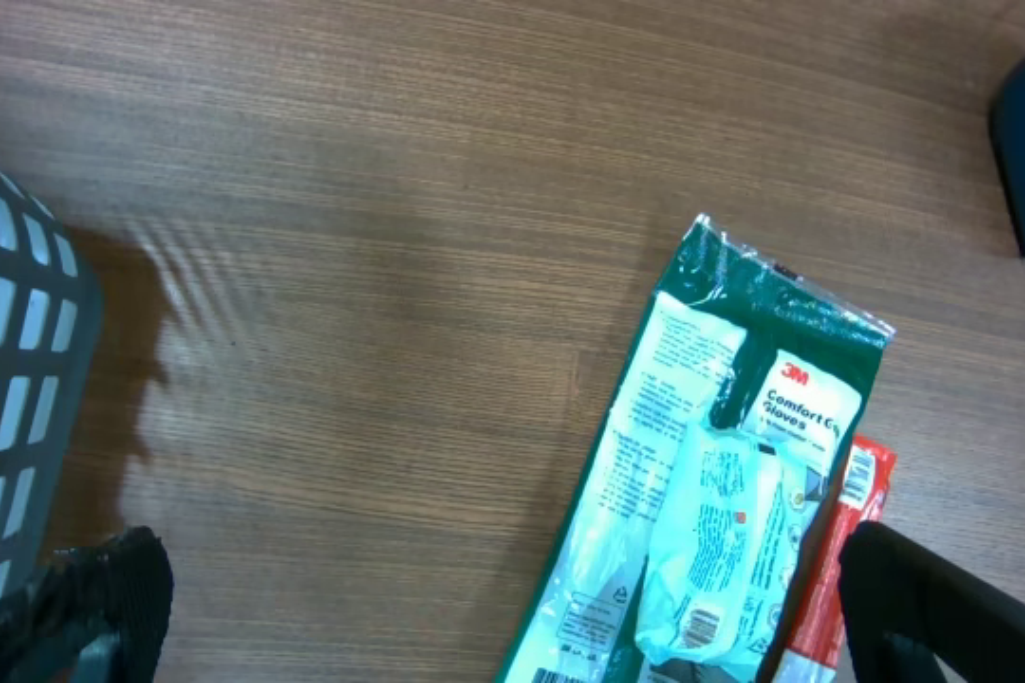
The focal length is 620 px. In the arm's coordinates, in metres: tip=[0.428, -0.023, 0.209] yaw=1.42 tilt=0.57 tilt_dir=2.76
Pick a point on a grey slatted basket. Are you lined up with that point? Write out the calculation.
Grey slatted basket: at (6, 291)
Where the gripper would land: (454, 453)
Error right in the image ≈ -0.155 m
Error up in the image ≈ 0.060 m
Image right, in the arm's axes = (cos(yaw), sin(yaw)) = (cos(1.42), sin(1.42)) = (0.150, 0.989)
Image up, in the arm's axes = (-sin(yaw), cos(yaw)) = (-0.989, 0.150)
Move = error right × image right + error up × image up = -0.155 × (0.150, 0.989) + 0.060 × (-0.989, 0.150) = (-0.083, -0.144) m
Target = tip + move = (0.428, -0.023) + (-0.083, -0.144) = (0.345, -0.167) m
Distance to move = √((-0.083)² + (-0.144)²) = 0.166 m
Lined up (within 0.02 m)? 0.166 ≥ 0.02, so no
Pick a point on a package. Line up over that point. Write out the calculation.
Package: at (743, 323)
Where the gripper would land: (454, 453)
Error right in the image ≈ 0.151 m
Error up in the image ≈ 0.067 m
Image right, in the arm's axes = (cos(yaw), sin(yaw)) = (cos(1.42), sin(1.42)) = (0.150, 0.989)
Image up, in the arm's axes = (-sin(yaw), cos(yaw)) = (-0.989, 0.150)
Move = error right × image right + error up × image up = 0.151 × (0.150, 0.989) + 0.067 × (-0.989, 0.150) = (-0.044, 0.159) m
Target = tip + move = (0.428, -0.023) + (-0.044, 0.159) = (0.384, 0.136) m
Distance to move = √((-0.044)² + 0.159²) = 0.165 m
Lined up already (within 0.02 m)? 0.165 ≥ 0.02, so no
